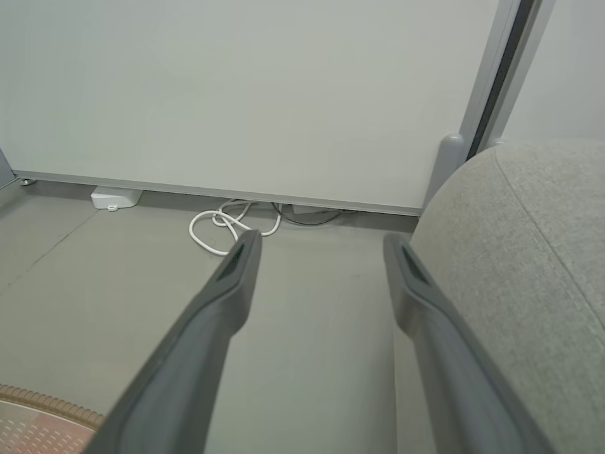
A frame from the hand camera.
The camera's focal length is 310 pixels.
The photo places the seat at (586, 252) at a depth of 13.8 centimetres.
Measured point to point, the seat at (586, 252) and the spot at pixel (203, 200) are 74.3 centimetres apart.
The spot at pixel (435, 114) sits 50.5 centimetres from the camera.
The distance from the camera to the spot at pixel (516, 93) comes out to 46.1 centimetres.
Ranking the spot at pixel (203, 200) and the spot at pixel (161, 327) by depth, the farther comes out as the spot at pixel (203, 200).
